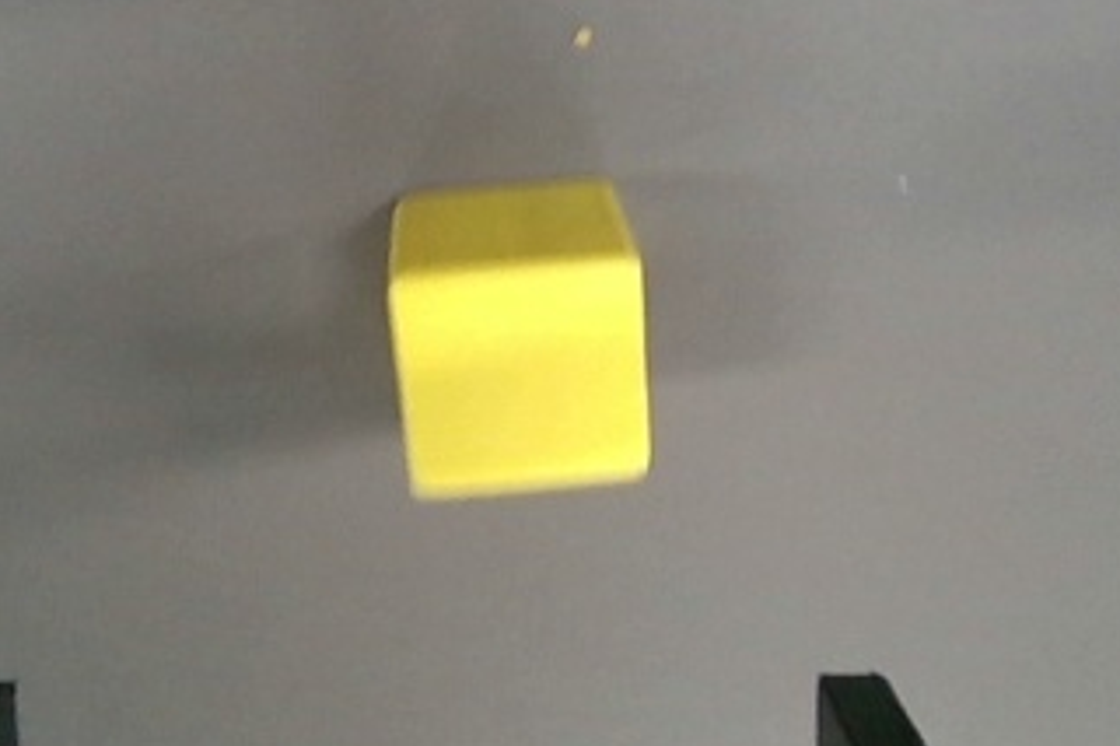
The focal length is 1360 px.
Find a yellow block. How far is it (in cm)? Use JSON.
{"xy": [519, 337], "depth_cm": 26.3}
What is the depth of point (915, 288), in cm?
31.6
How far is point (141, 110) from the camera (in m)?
0.29
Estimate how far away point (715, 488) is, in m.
0.33
